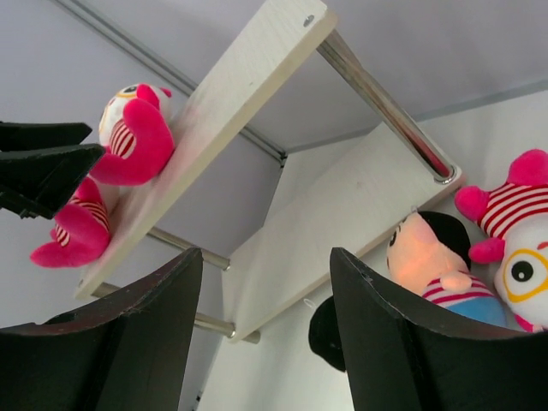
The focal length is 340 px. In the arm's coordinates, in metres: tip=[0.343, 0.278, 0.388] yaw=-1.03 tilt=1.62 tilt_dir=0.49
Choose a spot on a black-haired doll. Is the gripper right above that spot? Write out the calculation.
Black-haired doll: at (429, 257)
Where the gripper would land: (503, 392)
Gap right in the image ≈ -0.007 m
Gap up in the image ≈ 0.135 m
Image right, in the arm's axes = (cos(yaw), sin(yaw)) = (cos(-1.03), sin(-1.03)) = (0.515, -0.857)
Image up, in the arm's axes = (-sin(yaw), cos(yaw)) = (0.857, 0.515)
Move = gap right · image right + gap up · image up = -0.007 · (0.515, -0.857) + 0.135 · (0.857, 0.515) = (0.112, 0.076) m
Target = tip + move = (0.343, 0.278) + (0.112, 0.076) = (0.455, 0.354) m
Length of the move = √(0.112² + 0.076²) = 0.135 m
Lined up (within 0.02 m)? 0.135 ≥ 0.02, so no
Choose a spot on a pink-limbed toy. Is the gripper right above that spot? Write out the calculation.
Pink-limbed toy: at (523, 282)
Where the gripper would land: (503, 392)
Gap right in the image ≈ 0.062 m
Gap up in the image ≈ 0.082 m
Image right, in the arm's axes = (cos(yaw), sin(yaw)) = (cos(-1.03), sin(-1.03)) = (0.515, -0.857)
Image up, in the arm's axes = (-sin(yaw), cos(yaw)) = (0.857, 0.515)
Move = gap right · image right + gap up · image up = 0.062 · (0.515, -0.857) + 0.082 · (0.857, 0.515) = (0.102, -0.011) m
Target = tip + move = (0.343, 0.278) + (0.102, -0.011) = (0.445, 0.267) m
Length of the move = √(0.102² + (-0.011)²) = 0.103 m
Lined up (within 0.02 m)? 0.103 ≥ 0.02, so no
